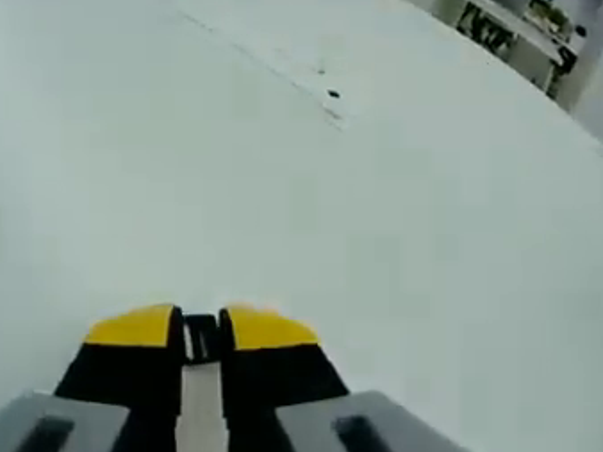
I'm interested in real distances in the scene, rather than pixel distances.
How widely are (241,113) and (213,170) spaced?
0.06 meters

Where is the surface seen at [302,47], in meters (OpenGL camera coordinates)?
(0.006, 0.165, -0.325)

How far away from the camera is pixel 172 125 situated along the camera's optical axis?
19.7cm

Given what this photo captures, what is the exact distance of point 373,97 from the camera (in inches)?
11.92

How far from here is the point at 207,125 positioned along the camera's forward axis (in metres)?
0.21

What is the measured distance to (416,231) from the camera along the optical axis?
21.3 cm

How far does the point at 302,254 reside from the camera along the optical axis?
17.5cm

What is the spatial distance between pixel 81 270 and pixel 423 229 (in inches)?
7.08

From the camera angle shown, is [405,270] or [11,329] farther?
[405,270]

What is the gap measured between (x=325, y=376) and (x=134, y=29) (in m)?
0.29

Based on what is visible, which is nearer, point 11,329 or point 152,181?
point 11,329

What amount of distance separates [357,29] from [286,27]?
12.1cm

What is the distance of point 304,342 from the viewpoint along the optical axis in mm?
97

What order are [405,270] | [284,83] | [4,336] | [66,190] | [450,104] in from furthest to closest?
1. [450,104]
2. [284,83]
3. [405,270]
4. [66,190]
5. [4,336]

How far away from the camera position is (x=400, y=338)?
16.5 centimetres

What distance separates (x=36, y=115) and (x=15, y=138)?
0.075 feet

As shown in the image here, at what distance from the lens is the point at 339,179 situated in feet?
0.71

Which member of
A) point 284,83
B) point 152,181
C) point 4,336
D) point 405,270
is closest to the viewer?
point 4,336

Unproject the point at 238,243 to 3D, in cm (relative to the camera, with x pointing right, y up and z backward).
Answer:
(-2.8, -0.8, -16.5)

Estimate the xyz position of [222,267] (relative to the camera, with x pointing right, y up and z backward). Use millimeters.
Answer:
(-32, -18, -155)

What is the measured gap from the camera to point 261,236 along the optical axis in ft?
0.56

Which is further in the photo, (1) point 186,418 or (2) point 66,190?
(2) point 66,190

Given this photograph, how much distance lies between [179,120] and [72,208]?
87 mm
